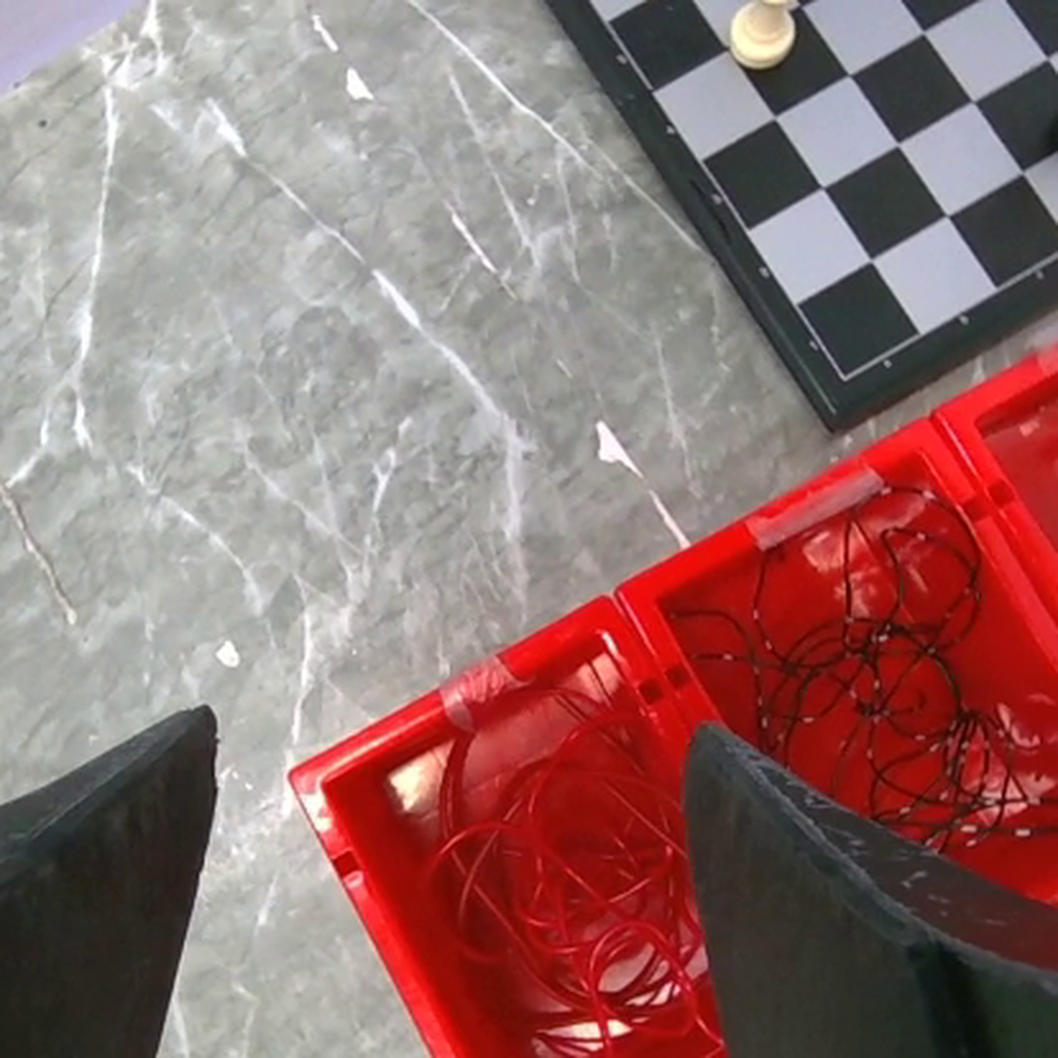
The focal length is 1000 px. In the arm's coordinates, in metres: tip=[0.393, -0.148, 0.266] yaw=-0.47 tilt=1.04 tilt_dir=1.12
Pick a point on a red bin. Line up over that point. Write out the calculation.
Red bin: pixel (402, 959)
Going straight down, the gripper lands at: (499, 766)
Gap right in the picture: about -0.027 m
Gap up in the picture: about -0.062 m
Picture right, in the arm's axes = (cos(yaw), sin(yaw)) = (cos(-0.47), sin(-0.47)) = (0.892, -0.453)
Picture up, in the arm's axes = (-sin(yaw), cos(yaw)) = (0.453, 0.892)
Move = gap right * picture right + gap up * picture up = -0.027 * (0.892, -0.453) + (-0.062) * (0.453, 0.892) = (-0.052, -0.043) m
Goal = tip + move = (0.393, -0.148) + (-0.052, -0.043) = (0.341, -0.191) m
Length of the move = sqrt((-0.052)^2 + (-0.043)^2) = 0.067 m
Already lined up (within 0.02 m)? 0.067 >= 0.02, so no
